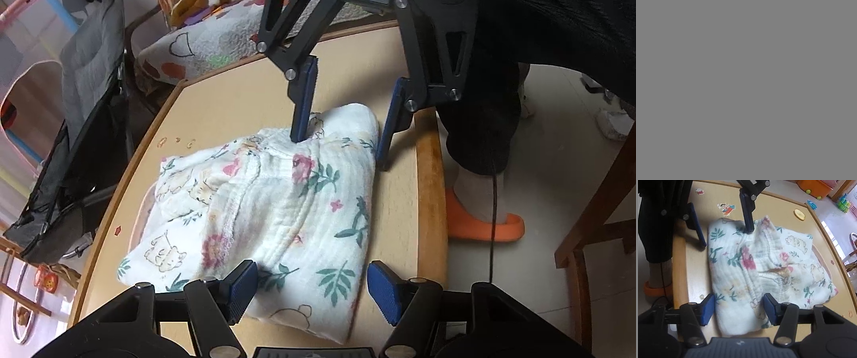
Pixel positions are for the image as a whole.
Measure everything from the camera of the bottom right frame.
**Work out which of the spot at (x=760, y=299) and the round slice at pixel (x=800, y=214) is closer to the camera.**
Closer: the spot at (x=760, y=299)

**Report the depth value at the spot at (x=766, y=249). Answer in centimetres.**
17.6 cm or so.

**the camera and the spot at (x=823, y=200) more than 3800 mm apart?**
No.

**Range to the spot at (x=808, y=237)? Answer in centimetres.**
Estimated at 27.8 cm.

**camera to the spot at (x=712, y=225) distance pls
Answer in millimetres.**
It's roughly 204 mm from the lens.

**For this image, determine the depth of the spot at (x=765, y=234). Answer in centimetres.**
Approximately 18.5 cm.

